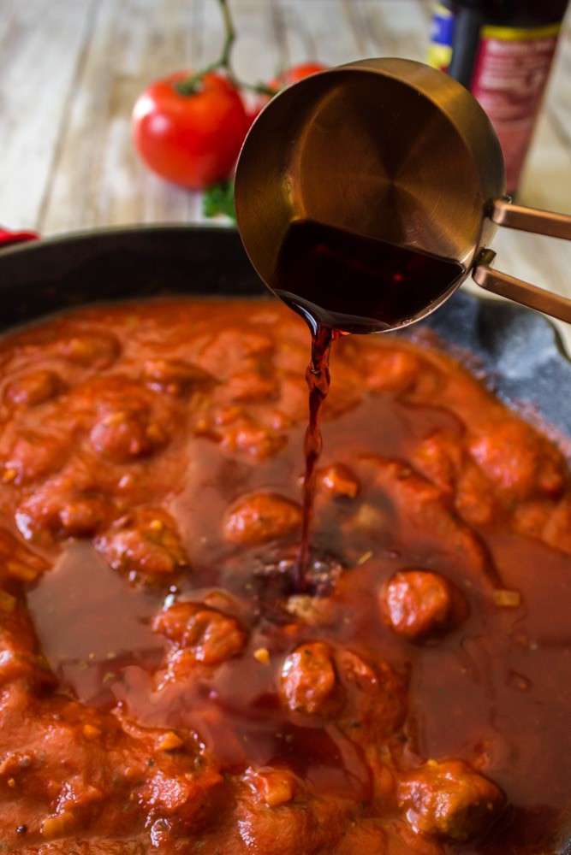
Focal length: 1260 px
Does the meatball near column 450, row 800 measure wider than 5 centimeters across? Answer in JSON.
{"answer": false}
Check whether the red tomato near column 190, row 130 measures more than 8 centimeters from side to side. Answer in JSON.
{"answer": false}
